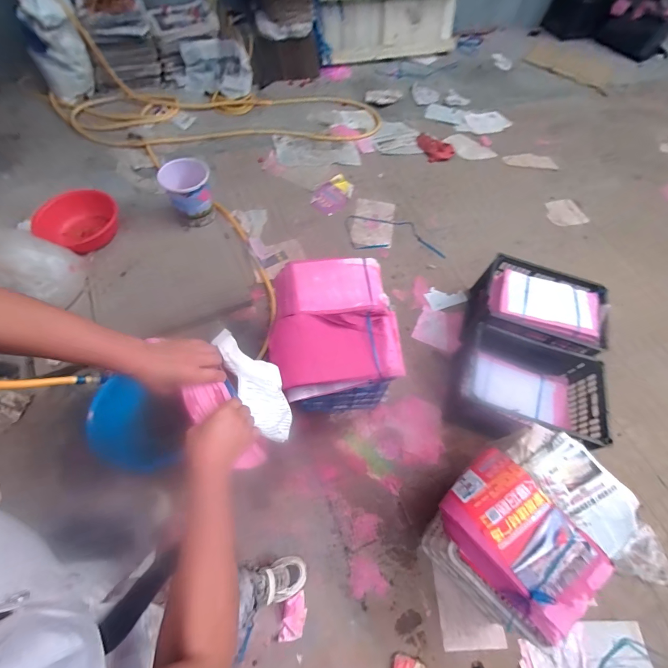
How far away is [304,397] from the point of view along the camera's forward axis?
3.280ft

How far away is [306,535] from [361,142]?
222.8cm

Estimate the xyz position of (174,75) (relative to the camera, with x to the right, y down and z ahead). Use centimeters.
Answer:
(-107.3, -173.8, 217.6)

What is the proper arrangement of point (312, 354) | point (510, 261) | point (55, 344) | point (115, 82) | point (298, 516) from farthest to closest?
point (115, 82) → point (510, 261) → point (298, 516) → point (312, 354) → point (55, 344)

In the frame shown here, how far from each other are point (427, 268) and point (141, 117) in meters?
1.946

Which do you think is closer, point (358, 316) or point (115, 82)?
point (358, 316)

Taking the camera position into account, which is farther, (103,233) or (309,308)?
(103,233)

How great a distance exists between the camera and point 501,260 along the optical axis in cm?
144.7

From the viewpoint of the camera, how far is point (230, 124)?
6.805 ft

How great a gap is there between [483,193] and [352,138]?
915 mm

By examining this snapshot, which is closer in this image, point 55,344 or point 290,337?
point 55,344

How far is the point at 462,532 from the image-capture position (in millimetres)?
862

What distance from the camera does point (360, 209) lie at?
1.852 meters

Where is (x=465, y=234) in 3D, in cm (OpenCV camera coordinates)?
(71.8, -54.2, 177.0)

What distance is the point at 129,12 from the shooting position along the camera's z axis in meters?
1.925

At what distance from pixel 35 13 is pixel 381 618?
3.077 metres

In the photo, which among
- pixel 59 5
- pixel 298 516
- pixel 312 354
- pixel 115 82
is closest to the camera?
pixel 312 354

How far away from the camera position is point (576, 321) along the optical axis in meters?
1.296

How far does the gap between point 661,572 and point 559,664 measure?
1.538 ft

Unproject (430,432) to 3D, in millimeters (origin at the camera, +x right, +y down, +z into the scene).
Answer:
(380, 389, 1275)

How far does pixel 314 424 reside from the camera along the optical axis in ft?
4.267

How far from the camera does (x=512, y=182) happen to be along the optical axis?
2003 mm

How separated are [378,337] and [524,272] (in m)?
0.822
